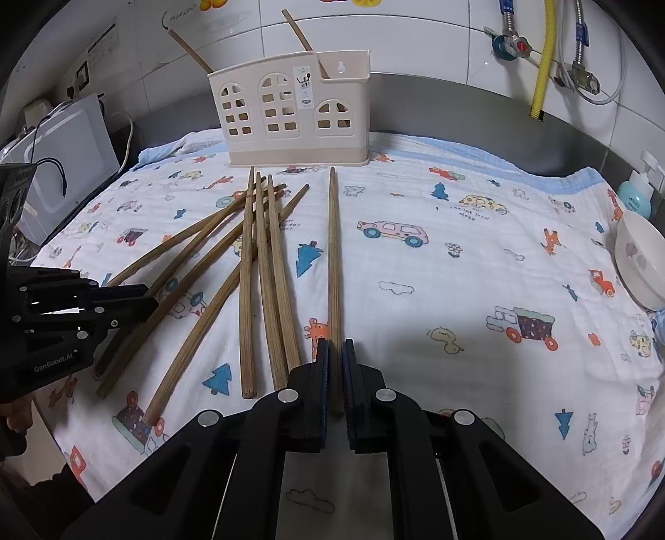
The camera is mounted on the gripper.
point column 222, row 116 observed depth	25.7 cm
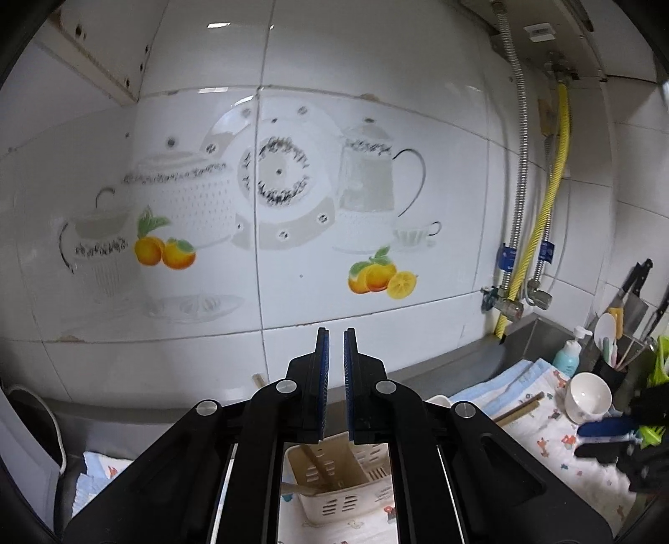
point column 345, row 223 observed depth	26.7 cm
